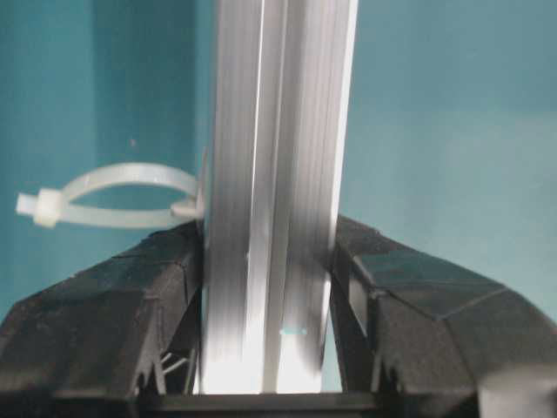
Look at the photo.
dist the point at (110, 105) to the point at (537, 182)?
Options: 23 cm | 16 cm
23 cm
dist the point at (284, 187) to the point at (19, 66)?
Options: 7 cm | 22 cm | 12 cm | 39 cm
22 cm
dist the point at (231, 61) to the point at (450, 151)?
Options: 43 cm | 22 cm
22 cm
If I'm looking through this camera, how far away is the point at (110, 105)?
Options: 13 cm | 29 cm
29 cm
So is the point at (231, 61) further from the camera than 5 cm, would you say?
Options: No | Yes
Yes
